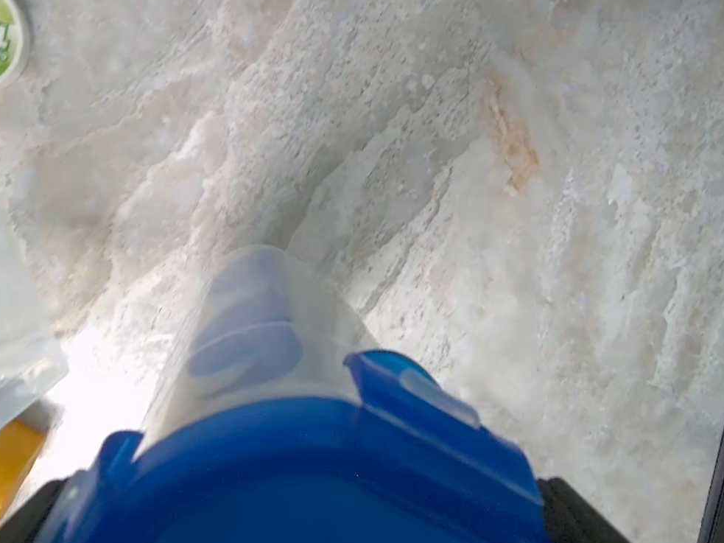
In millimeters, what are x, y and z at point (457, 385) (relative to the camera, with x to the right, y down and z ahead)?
(49, 56, 285)

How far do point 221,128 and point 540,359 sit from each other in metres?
0.21

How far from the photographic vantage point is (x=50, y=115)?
20.5 cm

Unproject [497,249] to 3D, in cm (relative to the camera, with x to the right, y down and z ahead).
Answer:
(6.8, -1.2, 27.2)

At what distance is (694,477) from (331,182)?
0.28m

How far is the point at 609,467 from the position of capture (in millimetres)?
322

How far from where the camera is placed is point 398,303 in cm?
26.6

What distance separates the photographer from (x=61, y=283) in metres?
0.22

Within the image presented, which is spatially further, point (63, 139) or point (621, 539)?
point (63, 139)

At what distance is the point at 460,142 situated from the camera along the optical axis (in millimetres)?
253

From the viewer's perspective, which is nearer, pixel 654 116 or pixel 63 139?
pixel 63 139

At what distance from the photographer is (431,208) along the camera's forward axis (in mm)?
258

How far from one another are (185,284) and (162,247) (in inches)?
0.82

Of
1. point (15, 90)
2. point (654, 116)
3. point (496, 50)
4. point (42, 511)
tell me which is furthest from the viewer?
point (654, 116)

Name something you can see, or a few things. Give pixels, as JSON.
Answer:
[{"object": "full box", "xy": [264, 316]}]

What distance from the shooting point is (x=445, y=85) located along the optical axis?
0.24m

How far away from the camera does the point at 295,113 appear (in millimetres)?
230

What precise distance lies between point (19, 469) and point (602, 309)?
12.10 inches
